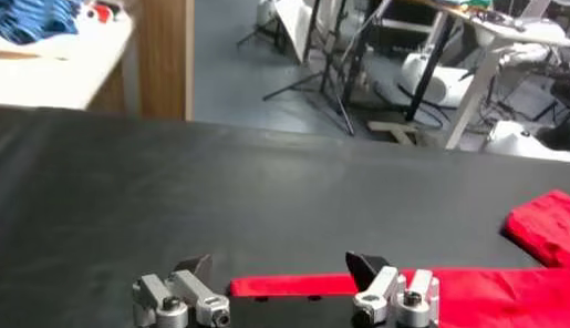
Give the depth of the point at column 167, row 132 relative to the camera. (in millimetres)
Estimated at 454 millimetres.
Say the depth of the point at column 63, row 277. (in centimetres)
Maybe 26.7 centimetres.
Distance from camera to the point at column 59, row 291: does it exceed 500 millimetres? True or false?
false
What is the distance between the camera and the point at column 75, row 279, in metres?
0.268 metres from the camera.
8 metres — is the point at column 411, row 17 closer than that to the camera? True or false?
true
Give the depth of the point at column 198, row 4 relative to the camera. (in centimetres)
It's 413.8 centimetres away.
